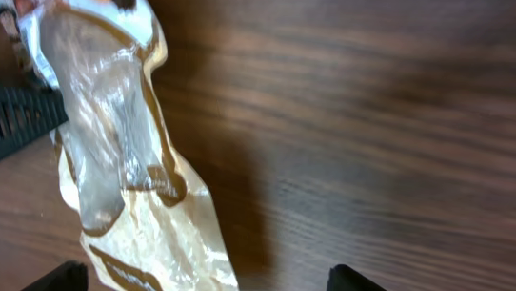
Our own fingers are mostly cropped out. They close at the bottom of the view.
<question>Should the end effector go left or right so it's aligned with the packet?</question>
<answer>left</answer>
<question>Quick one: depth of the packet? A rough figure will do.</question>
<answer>approx. 6 in</answer>
